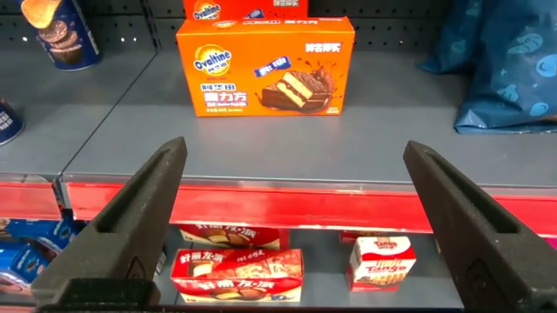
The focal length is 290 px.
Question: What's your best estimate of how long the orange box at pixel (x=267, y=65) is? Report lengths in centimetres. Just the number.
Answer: 16.7

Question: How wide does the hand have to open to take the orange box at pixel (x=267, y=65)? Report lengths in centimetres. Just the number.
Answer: 9.9

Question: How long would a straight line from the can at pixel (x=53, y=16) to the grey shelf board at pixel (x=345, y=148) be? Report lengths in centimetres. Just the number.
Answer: 41.5

